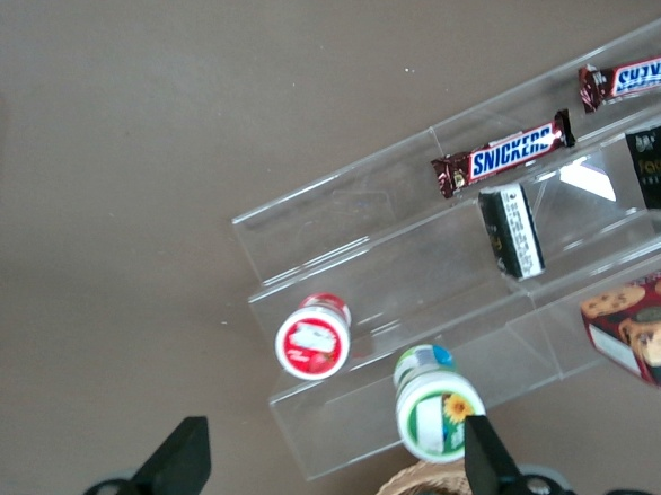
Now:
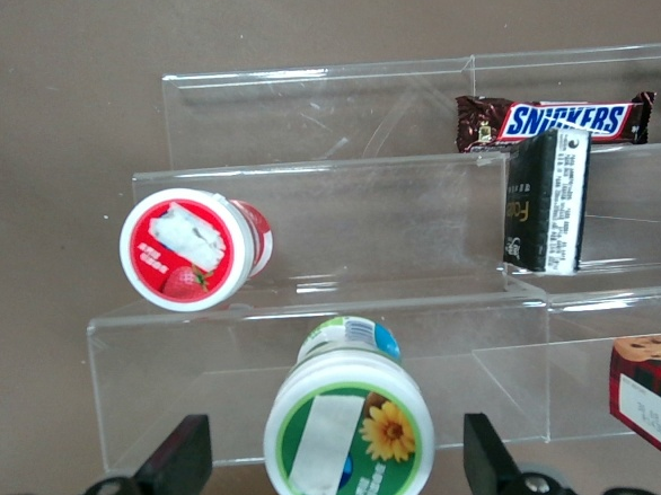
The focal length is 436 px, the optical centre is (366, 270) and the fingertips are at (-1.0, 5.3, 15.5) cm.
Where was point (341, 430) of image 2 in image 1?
[435, 415]
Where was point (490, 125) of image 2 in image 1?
[460, 173]
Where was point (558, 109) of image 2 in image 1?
[503, 146]
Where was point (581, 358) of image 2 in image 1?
[568, 317]
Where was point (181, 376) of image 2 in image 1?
[331, 412]
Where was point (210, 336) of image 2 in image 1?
[339, 384]
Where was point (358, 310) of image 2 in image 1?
[419, 340]
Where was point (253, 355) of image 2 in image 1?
[367, 387]
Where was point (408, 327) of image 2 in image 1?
[453, 337]
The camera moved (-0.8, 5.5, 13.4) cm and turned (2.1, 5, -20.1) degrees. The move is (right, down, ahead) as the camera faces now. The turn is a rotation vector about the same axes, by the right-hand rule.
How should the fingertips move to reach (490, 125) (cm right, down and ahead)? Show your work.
Match in image 1: (460, 173)
Lens distortion: small
Without the rotation = (460, 173) rotated by (-2.1, -5, 20.1) degrees = (445, 222)
Parallax in y = 222 − 125 = 97 px
Pixels from centre = 222 − 270 = -48 px
Depth = (focal length × move down − pixels from centre × move ahead) ÷ parallax = (436 × 5.5 − (-48) × 13.4) ÷ 97 = (2398 − (-643.2)) ÷ 97 = 3041.2 ÷ 97 = 31.4 cm
Right of the camera = (x − centre x) × depth ÷ focal length = (490 − 366) × 31.4 ÷ 436 = 8.9 cm
Down from the camera = (y − centre y) × depth ÷ focal length = (125 − 270) × 31.4 ÷ 436 = -10.4 cm
From the fingertips = (right, down, depth) − fingertips = (8.9, -10.4, 31.4) − (-1.0, 5.3, 15.5) = (9.9, -15.7, 15.9) cm
Between the fingers? no
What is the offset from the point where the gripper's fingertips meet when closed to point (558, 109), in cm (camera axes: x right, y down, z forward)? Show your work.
Match in image 1: (503, 146)
Lens distortion: small
Without the rotation = (503, 146) rotated by (-2.1, -5, 20.1) degrees = (492, 212)
Parallax in y = 212 − 109 = 103 px
Pixels from centre = 212 − 270 = -58 px
Depth = (focal length × move down − pixels from centre × move ahead) ÷ parallax = (436 × 5.5 − (-58) × 13.4) ÷ 103 = (2398 − (-777.2)) ÷ 103 = 3175.2 ÷ 103 = 30.8 cm
Right of the camera ≈ 13.8 cm
Down from the camera ≈ -11.5 cm
From the fingertips = (right, down, depth) − fingertips = (13.8, -11.5, 30.8) − (-1.0, 5.3, 15.5) = (14.8, -16.8, 15.3) cm
Between the fingers? no
